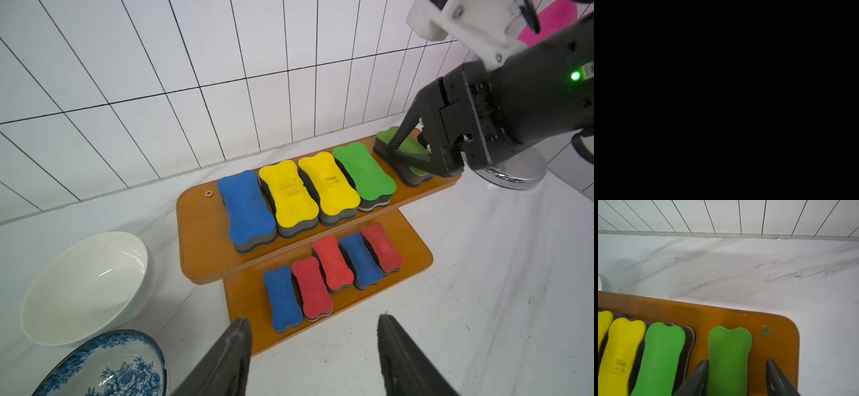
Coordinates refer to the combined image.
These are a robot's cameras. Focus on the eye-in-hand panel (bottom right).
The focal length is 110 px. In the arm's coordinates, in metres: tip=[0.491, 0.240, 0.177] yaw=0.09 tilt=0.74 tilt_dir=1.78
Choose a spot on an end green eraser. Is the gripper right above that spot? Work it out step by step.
End green eraser: pixel (729, 351)
Spot straight below the gripper: (738, 366)
Offset right in the picture ≈ -0.006 m
Offset up in the picture ≈ 0.012 m
Picture right, in the arm's axes = (cos(yaw), sin(yaw)) = (cos(0.09), sin(0.09)) = (0.996, 0.090)
Picture up, in the arm's axes = (-sin(yaw), cos(yaw)) = (-0.090, 0.996)
Move = offset right × picture right + offset up × picture up = -0.006 × (0.996, 0.090) + 0.012 × (-0.090, 0.996) = (-0.007, 0.011) m
New position = tip + move = (0.491, 0.240) + (-0.007, 0.011) = (0.484, 0.251) m
Distance to move = √((-0.007)² + 0.011²) = 0.013 m
Lined up (within 0.02 m)? 0.013 < 0.02, so yes
